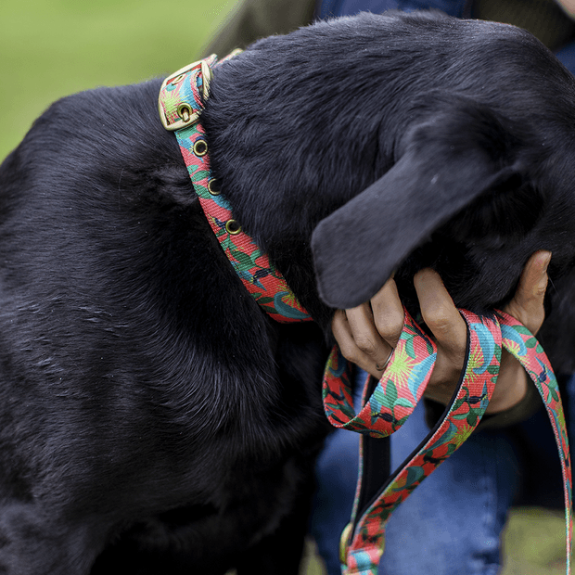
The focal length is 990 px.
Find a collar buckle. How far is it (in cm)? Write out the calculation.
Pixel: (185, 95)
Endpoints: (165, 128), (212, 54)
Span in the image = sqrt((212 - 165)^2 + (128 - 54)^2) = 88 px
Real span: about 5.2 cm
Distance = focal length * real span / span in the image = 990 * 5.2 / 88 = 58.5 cm
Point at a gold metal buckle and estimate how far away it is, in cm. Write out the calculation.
Pixel: (185, 108)
Endpoints: (169, 130), (210, 57)
Span in the image = sqrt((210 - 169)^2 + (130 - 57)^2) = 84 px
Real span: about 5.0 cm
Distance = focal length * real span / span in the image = 990 * 5.0 / 84 = 58.9 cm
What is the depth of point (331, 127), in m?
0.560
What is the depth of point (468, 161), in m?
0.494
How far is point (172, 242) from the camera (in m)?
0.582
